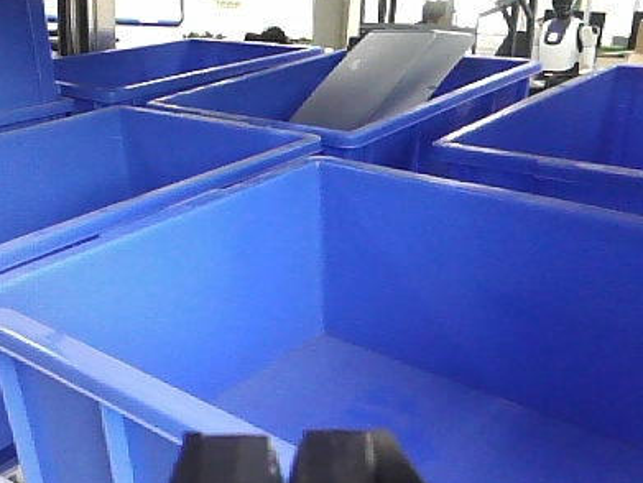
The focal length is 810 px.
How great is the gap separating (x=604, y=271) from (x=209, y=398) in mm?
309

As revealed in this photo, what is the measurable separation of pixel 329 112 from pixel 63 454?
0.682 m

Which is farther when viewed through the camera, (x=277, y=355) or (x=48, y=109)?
(x=48, y=109)

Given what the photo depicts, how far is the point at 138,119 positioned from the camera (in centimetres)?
96.2

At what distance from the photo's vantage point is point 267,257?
2.217 feet

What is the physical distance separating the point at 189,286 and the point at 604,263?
296mm

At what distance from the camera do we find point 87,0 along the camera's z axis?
138.8 cm

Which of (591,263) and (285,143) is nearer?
(591,263)

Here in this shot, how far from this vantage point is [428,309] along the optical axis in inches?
26.43

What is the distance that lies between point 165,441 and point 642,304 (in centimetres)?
33.6

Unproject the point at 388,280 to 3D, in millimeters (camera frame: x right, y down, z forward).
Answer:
(57, 33, 696)

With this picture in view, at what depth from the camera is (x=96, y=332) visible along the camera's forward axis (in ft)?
1.820

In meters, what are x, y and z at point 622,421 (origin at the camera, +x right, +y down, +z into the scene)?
(0.211, 0.127, 0.584)

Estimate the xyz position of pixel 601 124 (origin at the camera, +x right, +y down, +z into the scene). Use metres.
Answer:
(0.351, -0.148, 1.058)

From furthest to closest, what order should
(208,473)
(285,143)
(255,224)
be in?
(285,143), (255,224), (208,473)

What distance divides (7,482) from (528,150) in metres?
0.614

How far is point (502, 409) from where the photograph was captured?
2.070ft

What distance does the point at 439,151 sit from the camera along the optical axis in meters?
0.745

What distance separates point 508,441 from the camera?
0.599 metres

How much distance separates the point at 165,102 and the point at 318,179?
1.195 feet

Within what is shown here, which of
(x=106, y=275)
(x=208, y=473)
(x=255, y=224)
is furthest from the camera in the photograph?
(x=255, y=224)

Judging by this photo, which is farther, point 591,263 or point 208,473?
point 591,263

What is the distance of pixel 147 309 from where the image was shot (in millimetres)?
586
